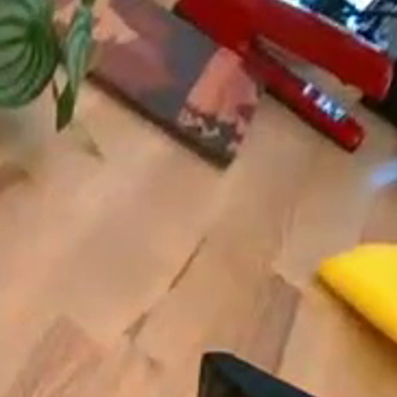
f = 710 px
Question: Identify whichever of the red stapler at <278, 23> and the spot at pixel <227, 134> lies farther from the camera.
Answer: That's the red stapler at <278, 23>.

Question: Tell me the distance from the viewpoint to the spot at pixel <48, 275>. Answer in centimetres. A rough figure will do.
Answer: Looks like 28 cm.

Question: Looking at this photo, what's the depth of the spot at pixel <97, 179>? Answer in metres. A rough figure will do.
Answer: Depth: 0.36 m.

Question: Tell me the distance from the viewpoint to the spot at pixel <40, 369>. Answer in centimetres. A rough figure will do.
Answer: I'd say 24 cm.

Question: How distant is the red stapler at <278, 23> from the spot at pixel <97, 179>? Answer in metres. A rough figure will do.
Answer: Somewhere around 0.31 m.

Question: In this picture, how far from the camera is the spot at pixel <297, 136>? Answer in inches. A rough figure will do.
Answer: 23 in.

